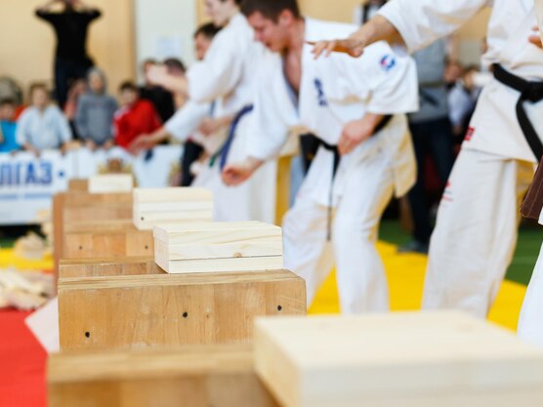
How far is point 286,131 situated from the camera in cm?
649

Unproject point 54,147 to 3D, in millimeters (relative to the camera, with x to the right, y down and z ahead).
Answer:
(-2236, -573, 15177)

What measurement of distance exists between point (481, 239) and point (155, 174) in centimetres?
971

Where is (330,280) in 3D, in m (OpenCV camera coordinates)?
(0.35, 0.46, 8.77)

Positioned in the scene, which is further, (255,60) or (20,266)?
(20,266)

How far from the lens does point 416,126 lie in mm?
10914

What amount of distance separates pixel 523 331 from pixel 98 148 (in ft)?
38.1

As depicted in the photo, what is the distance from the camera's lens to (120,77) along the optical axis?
63.7ft

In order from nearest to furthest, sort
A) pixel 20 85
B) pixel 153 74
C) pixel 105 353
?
pixel 105 353, pixel 153 74, pixel 20 85

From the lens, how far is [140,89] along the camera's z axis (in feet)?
54.2

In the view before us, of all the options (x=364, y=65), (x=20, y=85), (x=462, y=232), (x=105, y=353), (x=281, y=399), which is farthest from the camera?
(x=20, y=85)

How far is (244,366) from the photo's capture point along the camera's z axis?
1.75 m

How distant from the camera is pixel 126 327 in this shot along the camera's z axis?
252 cm

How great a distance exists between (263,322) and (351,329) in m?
0.12

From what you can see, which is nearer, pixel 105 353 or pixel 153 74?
pixel 105 353

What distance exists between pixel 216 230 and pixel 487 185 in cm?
190

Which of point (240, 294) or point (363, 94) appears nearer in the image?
point (240, 294)

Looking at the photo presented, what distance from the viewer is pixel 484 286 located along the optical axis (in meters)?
4.76

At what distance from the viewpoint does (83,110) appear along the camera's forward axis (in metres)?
15.7

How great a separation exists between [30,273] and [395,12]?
14.4 feet

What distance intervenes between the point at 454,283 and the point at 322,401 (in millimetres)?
3439

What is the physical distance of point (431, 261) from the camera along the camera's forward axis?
190 inches

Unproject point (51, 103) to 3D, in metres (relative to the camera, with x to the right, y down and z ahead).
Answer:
(-2.34, -1.06, 15.68)
